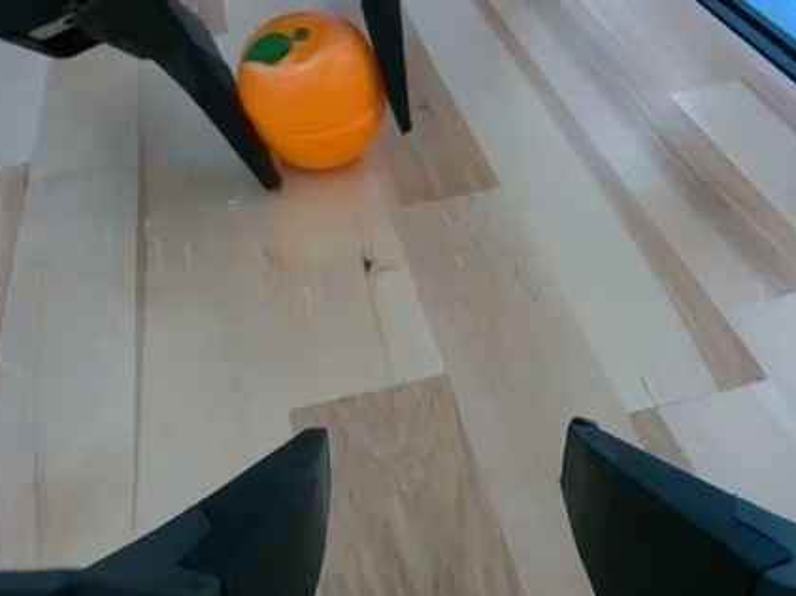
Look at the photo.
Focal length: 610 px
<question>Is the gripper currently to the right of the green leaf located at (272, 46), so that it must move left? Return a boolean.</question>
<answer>True</answer>
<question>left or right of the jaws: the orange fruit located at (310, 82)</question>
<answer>Left.</answer>
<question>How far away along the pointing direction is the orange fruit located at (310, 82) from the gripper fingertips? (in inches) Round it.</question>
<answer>5in.</answer>
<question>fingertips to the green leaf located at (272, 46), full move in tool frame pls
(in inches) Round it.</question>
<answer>Left by 2in / up by 3in / forward by 5in.</answer>
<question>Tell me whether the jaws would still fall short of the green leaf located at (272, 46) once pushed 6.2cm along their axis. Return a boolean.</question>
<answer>True</answer>
